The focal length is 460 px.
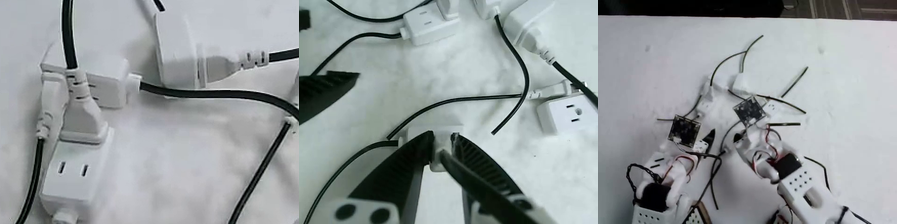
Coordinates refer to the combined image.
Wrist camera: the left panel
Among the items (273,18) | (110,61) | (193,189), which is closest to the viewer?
(193,189)

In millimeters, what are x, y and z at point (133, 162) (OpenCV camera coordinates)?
(-8, 24, 225)

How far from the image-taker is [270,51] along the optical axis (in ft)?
0.849

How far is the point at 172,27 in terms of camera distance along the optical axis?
250 millimetres

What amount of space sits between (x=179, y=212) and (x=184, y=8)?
0.124 m

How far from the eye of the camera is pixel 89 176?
207mm

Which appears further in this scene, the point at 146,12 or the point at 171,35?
the point at 146,12

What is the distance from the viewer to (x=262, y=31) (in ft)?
0.876

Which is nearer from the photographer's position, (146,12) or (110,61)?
(110,61)

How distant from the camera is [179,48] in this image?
0.801 ft

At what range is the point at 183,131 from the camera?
0.770ft

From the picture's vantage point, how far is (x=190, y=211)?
21.1 centimetres

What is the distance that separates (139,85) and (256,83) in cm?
5.9

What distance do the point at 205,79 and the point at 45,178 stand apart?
3.85 inches

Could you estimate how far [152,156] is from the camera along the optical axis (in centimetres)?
22.7

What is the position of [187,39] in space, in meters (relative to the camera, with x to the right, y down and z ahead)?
(0.019, -0.037, 0.248)

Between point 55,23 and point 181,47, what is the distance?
0.081 m
